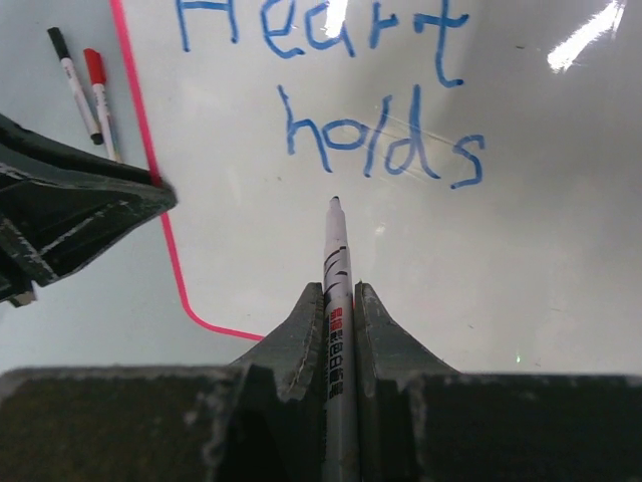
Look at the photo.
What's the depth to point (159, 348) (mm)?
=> Its depth is about 380 millimetres.
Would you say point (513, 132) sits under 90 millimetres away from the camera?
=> No.
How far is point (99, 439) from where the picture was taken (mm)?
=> Roughly 32 millimetres.
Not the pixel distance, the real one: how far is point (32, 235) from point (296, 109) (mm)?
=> ~153 millimetres
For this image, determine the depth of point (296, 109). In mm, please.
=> The camera is 225 millimetres from point (296, 109).
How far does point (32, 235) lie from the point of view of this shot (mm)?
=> I'd say 232 millimetres.
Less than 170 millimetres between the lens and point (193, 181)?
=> No.
